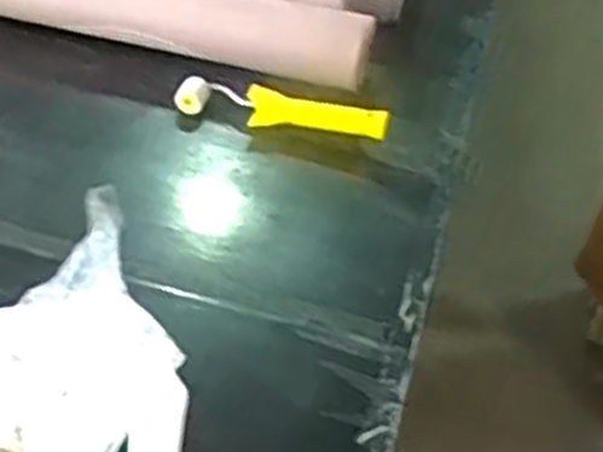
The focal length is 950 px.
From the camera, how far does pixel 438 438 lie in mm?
2087

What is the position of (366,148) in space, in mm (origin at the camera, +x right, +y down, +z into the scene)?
(64, -77, 941)

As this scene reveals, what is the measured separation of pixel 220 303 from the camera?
752 millimetres

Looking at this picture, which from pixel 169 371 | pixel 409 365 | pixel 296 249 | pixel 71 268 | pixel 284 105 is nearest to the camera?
pixel 169 371

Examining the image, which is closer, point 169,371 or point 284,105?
point 169,371

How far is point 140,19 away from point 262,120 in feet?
0.909

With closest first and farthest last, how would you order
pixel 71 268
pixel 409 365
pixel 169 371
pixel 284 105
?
pixel 169 371, pixel 71 268, pixel 409 365, pixel 284 105

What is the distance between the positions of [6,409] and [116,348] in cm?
8.8

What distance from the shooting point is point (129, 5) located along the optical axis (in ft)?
3.651

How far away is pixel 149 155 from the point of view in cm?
92.9

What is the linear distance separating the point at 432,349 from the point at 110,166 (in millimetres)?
1360

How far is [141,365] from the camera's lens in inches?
22.68

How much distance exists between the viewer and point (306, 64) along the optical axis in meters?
1.095

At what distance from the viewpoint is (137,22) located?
1139mm

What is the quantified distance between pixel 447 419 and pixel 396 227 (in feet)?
4.403

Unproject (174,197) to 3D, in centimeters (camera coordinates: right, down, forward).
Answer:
(-12.1, -2.7, 89.9)

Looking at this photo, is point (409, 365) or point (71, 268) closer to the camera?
point (71, 268)

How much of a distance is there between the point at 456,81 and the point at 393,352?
429mm

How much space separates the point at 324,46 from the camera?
3.464 ft

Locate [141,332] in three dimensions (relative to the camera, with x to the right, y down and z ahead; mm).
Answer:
(-98, 66, 577)

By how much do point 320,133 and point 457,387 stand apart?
1.303 meters

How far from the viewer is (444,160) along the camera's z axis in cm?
95.5

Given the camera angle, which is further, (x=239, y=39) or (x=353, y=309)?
(x=239, y=39)
